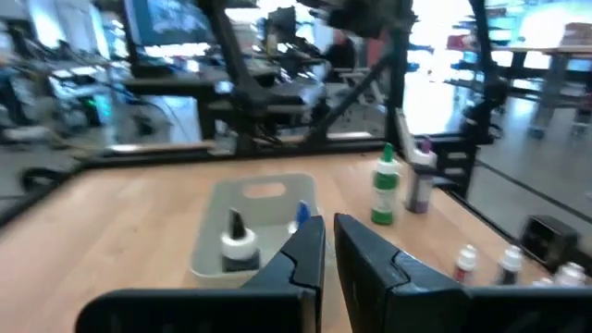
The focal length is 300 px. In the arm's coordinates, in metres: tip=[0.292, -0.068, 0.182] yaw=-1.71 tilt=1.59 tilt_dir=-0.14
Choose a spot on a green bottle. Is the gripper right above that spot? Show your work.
Green bottle: at (385, 175)
Where the gripper would land: below the image
Error right in the image ≈ 0.112 m
Error up in the image ≈ 0.299 m
Image right, in the arm's axes = (cos(yaw), sin(yaw)) = (cos(-1.71), sin(-1.71)) = (-0.139, -0.990)
Image up, in the arm's axes = (-sin(yaw), cos(yaw)) = (0.990, -0.139)
Move = error right · image right + error up · image up = 0.112 · (-0.139, -0.990) + 0.299 · (0.990, -0.139) = (0.280, -0.152) m
Target = tip + move = (0.292, -0.068) + (0.280, -0.152) = (0.572, -0.220) m
Length of the move = √(0.280² + (-0.152)²) = 0.319 m
Lined up (within 0.02 m)? 0.319 ≥ 0.02, so no
